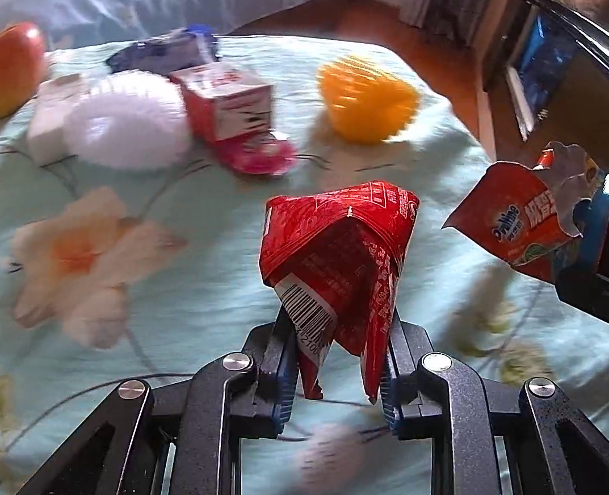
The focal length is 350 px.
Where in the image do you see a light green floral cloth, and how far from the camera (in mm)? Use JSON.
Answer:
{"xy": [68, 290], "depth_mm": 155}

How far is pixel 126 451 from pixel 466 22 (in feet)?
8.81

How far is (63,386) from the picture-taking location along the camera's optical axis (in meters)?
0.12

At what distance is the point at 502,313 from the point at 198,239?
174 millimetres

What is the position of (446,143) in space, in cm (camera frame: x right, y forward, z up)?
(11.7, 26.2, 8.4)

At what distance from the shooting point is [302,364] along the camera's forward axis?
0.10 metres

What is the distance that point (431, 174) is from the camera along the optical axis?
24.1 cm

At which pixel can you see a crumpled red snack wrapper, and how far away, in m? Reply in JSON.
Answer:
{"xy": [337, 251], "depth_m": 0.094}

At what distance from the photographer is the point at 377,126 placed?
0.24 m

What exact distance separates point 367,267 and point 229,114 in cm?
15.3

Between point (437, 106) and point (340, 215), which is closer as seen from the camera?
point (340, 215)

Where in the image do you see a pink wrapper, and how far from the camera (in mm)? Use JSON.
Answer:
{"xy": [258, 154], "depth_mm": 213}

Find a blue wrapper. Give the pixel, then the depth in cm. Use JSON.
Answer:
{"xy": [164, 49], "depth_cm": 23.6}

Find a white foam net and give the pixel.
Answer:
(130, 131)

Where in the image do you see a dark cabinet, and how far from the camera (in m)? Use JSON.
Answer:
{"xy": [607, 75], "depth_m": 0.353}

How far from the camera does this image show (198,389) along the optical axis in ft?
0.24

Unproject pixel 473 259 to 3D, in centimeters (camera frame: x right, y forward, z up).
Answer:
(10.1, 19.4, -0.9)

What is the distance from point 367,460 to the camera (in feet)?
0.41

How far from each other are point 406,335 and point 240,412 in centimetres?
5.0

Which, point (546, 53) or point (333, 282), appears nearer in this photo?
point (333, 282)

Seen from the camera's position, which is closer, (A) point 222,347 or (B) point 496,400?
(B) point 496,400

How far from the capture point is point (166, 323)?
6.08 inches

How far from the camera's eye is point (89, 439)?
0.06 m
